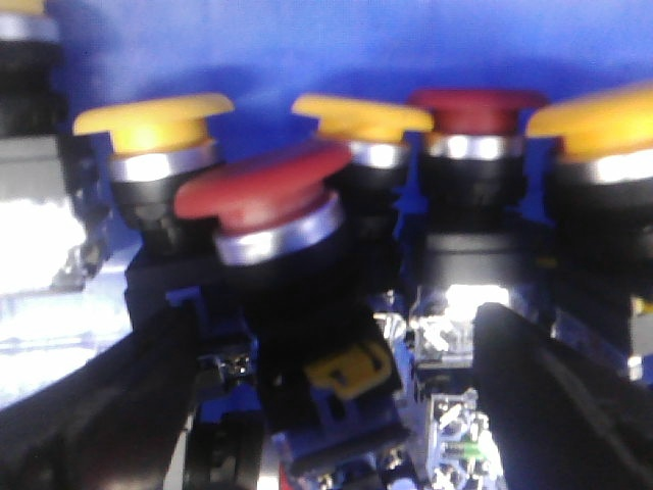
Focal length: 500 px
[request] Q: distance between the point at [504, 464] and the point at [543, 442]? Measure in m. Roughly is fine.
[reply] They're about 0.02 meters apart.
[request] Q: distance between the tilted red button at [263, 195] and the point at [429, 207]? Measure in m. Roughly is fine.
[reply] They're about 0.05 meters apart.
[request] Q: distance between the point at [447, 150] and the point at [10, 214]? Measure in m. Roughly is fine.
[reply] They're about 0.10 meters apart.
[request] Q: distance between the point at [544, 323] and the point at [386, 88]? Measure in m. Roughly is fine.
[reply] They're about 0.08 meters apart.
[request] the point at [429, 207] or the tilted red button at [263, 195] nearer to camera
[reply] Should be the tilted red button at [263, 195].
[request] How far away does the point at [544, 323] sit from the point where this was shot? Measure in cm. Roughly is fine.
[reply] Its depth is about 13 centimeters.
